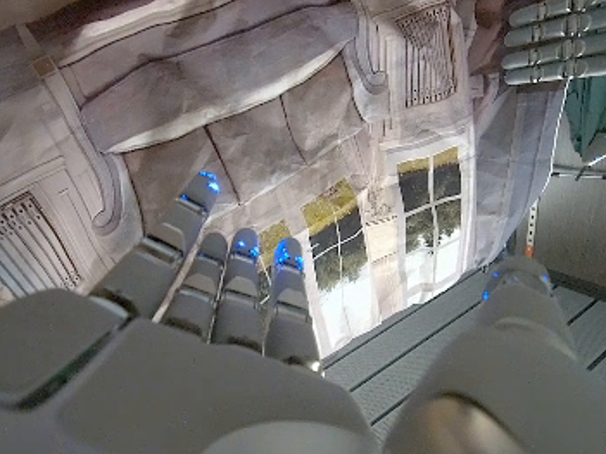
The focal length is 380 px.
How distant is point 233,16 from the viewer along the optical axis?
693 millimetres

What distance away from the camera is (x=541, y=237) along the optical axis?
233.0cm

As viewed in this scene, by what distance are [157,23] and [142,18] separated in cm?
3.0

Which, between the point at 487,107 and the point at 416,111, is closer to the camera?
the point at 416,111

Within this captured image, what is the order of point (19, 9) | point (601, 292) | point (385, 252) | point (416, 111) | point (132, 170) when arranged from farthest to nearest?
1. point (601, 292)
2. point (385, 252)
3. point (416, 111)
4. point (132, 170)
5. point (19, 9)

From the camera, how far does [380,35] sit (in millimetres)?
835

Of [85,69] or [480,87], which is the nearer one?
[85,69]

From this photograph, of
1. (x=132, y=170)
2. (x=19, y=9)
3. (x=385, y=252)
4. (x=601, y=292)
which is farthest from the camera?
(x=601, y=292)

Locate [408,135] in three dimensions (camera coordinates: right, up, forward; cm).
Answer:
(25.1, 20.1, 96.3)

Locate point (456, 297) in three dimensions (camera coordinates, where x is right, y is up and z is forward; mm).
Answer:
(919, -403, 2358)

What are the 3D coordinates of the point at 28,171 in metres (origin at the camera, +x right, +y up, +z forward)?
(-0.390, 0.071, 0.524)

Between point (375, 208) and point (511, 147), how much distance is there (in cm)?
45.7

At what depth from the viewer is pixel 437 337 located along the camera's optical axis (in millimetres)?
2099

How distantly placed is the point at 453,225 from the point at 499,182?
203mm

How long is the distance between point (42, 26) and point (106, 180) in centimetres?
21.2

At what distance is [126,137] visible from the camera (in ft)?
2.121

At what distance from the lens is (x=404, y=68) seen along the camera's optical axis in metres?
0.886

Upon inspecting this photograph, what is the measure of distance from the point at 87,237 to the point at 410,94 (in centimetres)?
73.8

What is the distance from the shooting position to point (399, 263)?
108.3 cm

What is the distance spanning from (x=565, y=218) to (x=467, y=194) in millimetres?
1456

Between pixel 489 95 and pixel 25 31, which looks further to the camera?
pixel 489 95

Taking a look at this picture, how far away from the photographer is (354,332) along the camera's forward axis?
104.6 cm

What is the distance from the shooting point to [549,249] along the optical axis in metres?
2.310
